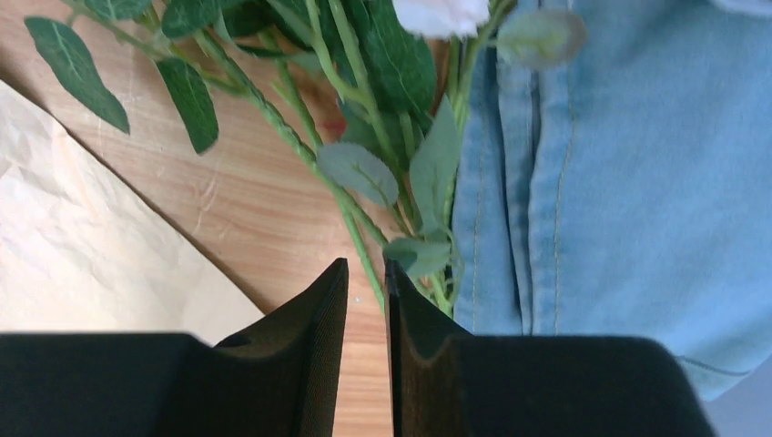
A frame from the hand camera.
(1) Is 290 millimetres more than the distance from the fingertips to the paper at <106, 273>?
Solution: yes
